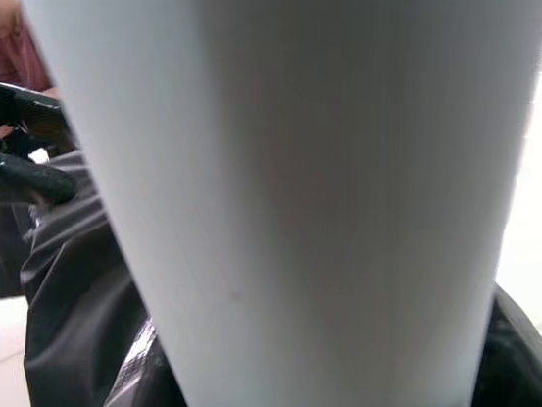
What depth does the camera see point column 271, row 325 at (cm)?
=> Approximately 5.5 cm.
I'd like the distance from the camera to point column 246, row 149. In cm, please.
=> Approximately 4.5 cm.
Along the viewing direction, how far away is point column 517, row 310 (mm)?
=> Approximately 65 mm.
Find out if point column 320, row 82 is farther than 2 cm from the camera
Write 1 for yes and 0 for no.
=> 1
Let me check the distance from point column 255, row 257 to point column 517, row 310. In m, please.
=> Approximately 0.047 m.
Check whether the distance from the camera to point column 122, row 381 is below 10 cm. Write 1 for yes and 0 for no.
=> 1
